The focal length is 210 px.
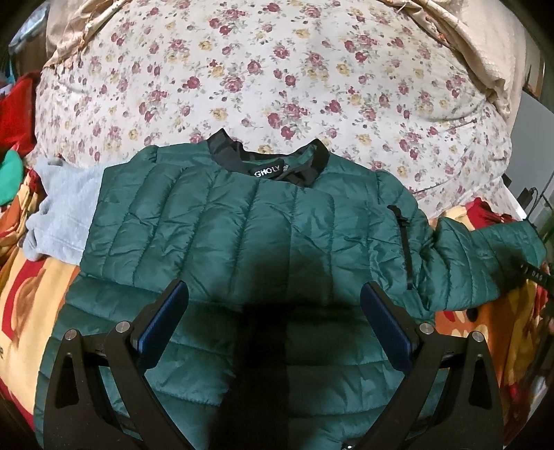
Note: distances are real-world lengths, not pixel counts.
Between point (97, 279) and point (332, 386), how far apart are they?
257mm

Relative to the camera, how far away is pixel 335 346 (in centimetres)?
16.7

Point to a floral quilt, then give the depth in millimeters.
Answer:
(277, 69), 294 millimeters

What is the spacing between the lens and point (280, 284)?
19.1cm

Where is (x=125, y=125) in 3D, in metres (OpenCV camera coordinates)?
(-0.289, -0.198, 0.308)

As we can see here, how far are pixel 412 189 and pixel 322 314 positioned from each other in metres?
0.317

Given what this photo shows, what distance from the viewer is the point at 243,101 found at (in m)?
0.313

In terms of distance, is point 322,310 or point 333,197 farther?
point 333,197

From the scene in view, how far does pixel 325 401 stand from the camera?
0.126 m

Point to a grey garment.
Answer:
[65, 215]

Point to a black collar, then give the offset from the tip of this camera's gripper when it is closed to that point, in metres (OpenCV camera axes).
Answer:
(266, 155), offset (-0.011, -0.140, 0.174)

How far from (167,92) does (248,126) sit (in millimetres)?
172

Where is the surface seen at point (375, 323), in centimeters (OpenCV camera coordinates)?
(5.0, 4.8, 8.9)

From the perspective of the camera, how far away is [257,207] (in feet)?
0.752

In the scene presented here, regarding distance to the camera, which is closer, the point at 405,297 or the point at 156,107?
the point at 405,297

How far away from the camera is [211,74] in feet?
0.957

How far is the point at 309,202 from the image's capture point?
0.801 feet

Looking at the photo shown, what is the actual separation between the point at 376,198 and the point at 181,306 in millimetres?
278

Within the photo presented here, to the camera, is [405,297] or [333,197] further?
[333,197]

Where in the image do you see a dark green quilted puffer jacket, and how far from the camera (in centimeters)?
(242, 221), 21.8 centimeters

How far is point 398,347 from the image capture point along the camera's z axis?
0.065 m
